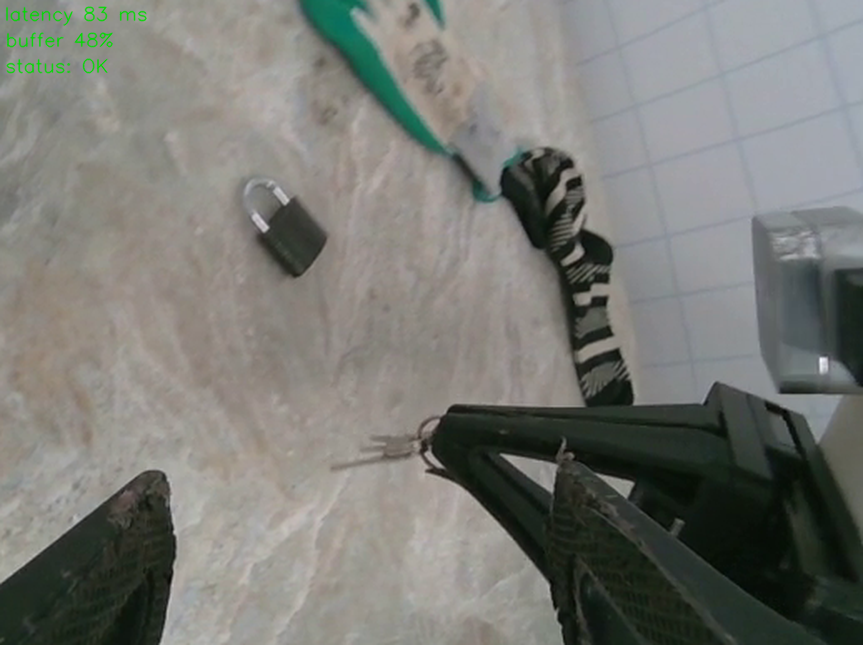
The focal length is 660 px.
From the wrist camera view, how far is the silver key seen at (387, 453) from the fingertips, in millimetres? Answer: 265mm
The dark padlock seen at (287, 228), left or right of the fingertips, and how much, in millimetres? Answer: left by 34mm
